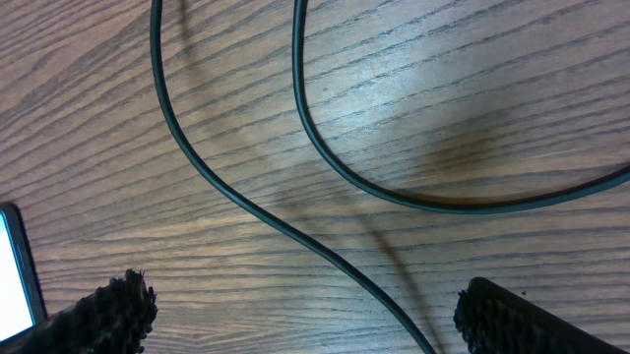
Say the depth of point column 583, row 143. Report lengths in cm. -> It's roughly 12.7 centimeters from the lens.
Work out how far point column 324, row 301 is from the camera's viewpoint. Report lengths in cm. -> I'd estimate 17.2 centimeters.
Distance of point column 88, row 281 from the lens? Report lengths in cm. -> Roughly 22.0 centimeters from the viewpoint.
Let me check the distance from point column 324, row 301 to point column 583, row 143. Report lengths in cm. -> 13.8 centimeters or so.
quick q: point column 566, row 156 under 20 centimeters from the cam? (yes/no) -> yes
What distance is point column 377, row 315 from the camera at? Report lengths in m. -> I'd estimate 0.164 meters.
